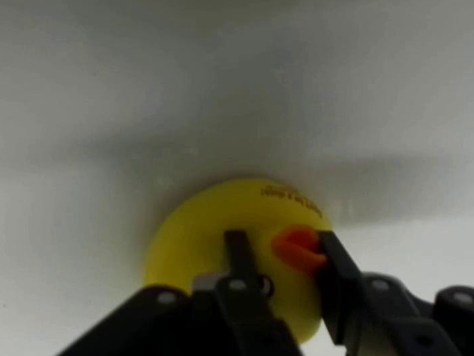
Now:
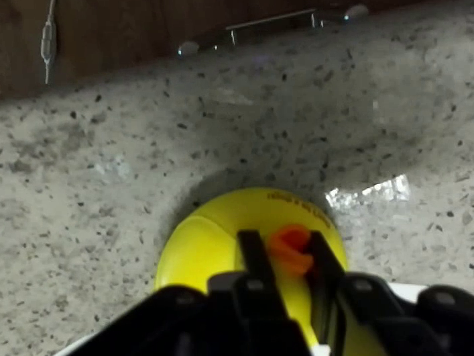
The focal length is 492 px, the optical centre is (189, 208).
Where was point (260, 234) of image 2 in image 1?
moved
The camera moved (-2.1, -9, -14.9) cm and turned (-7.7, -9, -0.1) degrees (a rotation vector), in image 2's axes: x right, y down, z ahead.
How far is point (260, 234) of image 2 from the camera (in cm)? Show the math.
Same point in image 1: it moved, so can't triangulate
Estimated depth ~ 16.3 cm
